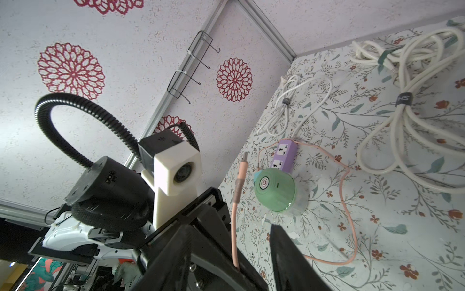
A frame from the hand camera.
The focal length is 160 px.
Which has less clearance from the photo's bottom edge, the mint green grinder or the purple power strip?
The mint green grinder
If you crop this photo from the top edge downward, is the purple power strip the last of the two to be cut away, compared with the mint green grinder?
No
